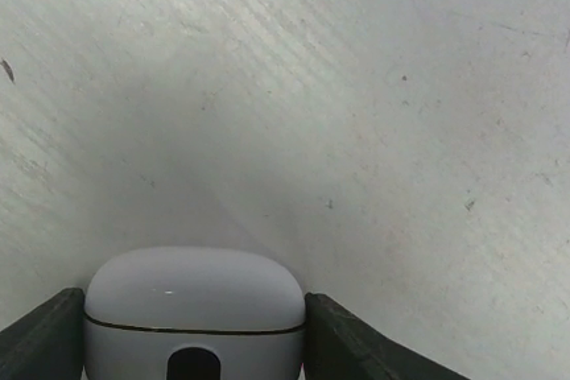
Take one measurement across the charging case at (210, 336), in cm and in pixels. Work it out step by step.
Physical size ≈ 5.1 cm
Opposite edges: (85, 336), (302, 336)
Size in the image = 302 − 85 = 217 px
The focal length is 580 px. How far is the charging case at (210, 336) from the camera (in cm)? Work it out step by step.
Distance = focal length × physical size / size in the image = 580 × 5.1 / 217 = 13.6 cm
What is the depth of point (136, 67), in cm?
13.6
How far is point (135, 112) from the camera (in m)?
0.139
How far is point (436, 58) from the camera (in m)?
0.137
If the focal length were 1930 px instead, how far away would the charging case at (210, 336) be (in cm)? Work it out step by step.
Distance = focal length × physical size / size in the image = 1930 × 5.1 / 217 = 45.4 cm
